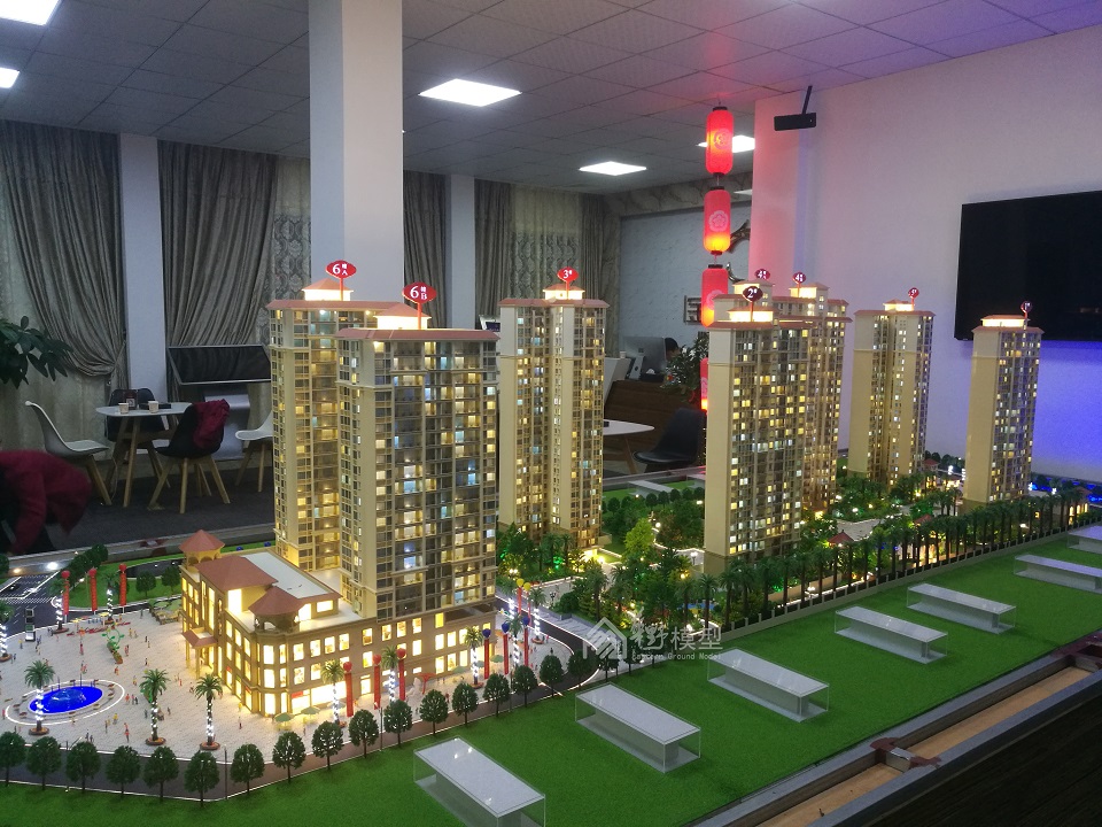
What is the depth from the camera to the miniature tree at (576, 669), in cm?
211.3
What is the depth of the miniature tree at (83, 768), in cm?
163.4
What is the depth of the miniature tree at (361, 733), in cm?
179.0
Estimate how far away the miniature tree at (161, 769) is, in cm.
162.2
